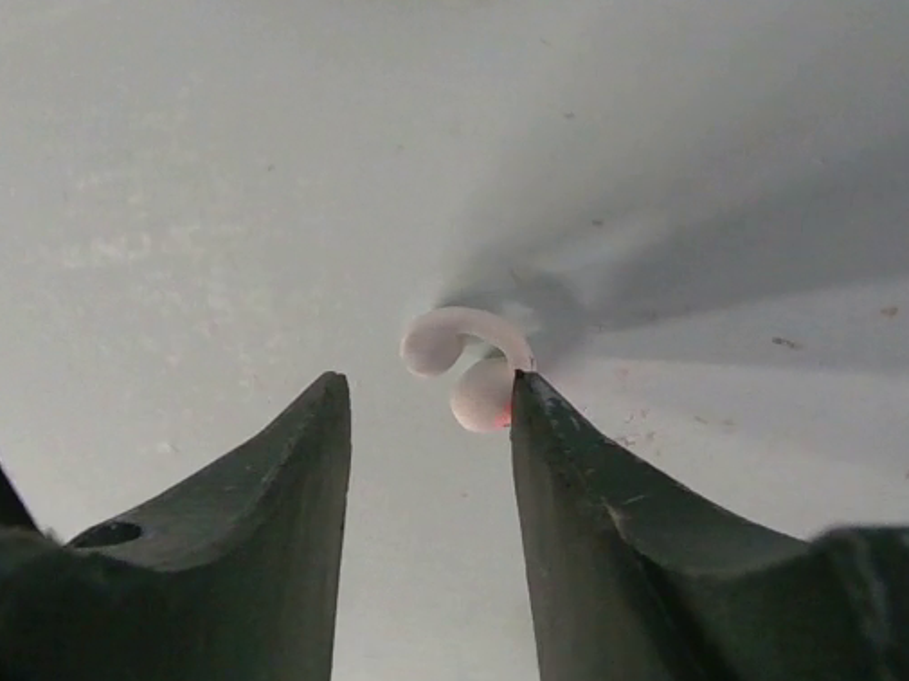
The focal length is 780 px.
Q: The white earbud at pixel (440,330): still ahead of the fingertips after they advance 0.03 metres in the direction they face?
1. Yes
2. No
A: 2
